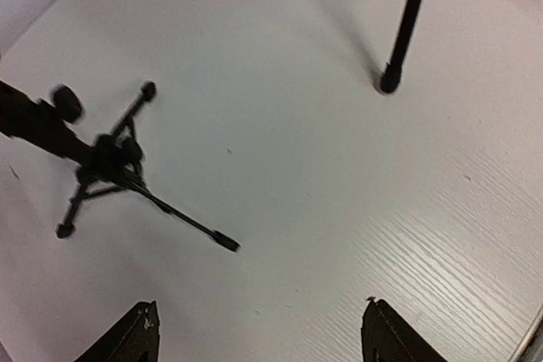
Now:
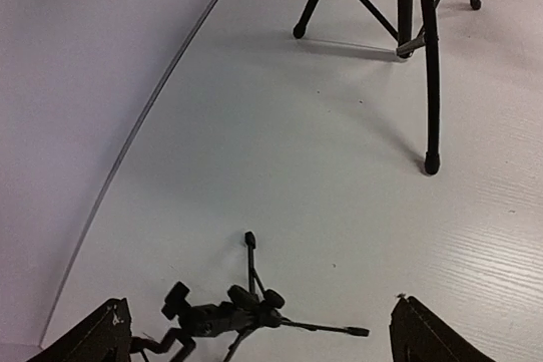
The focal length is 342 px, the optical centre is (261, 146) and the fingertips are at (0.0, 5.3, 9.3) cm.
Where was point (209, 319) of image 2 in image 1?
out of view
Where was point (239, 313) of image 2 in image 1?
[60, 125]
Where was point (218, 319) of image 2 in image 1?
[17, 107]
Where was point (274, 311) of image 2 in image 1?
[127, 167]
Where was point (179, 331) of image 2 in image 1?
out of view
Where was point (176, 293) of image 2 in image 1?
out of view
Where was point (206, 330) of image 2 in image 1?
out of view
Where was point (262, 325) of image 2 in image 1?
[107, 178]
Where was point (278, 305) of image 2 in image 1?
[133, 159]
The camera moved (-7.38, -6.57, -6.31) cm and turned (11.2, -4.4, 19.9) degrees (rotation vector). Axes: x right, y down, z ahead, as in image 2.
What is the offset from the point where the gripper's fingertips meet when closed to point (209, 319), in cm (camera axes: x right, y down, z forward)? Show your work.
Same point in image 1: out of view, so can't triangulate
Estimated depth ≈ 20.1 cm
Right of the camera ≈ -3.4 cm
Down from the camera ≈ 11.3 cm
From the fingertips = (right, down, depth) − fingertips = (-3.4, 11.3, 20.1) − (0.0, 5.3, 9.3) = (-3.4, 6.0, 10.8) cm
Is that point where the fingertips would close? no
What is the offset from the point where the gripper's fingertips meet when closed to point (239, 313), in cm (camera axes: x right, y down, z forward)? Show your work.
Same point in image 1: (60, 125)
Lens distortion: too large to triangulate
Estimated depth ≈ 23.3 cm
Right of the camera ≈ -1.6 cm
Down from the camera ≈ 12.4 cm
From the fingertips = (right, down, depth) − fingertips = (-1.6, 12.4, 23.3) − (0.0, 5.3, 9.3) = (-1.6, 7.1, 14.0) cm
Is that point where the fingertips would close? no
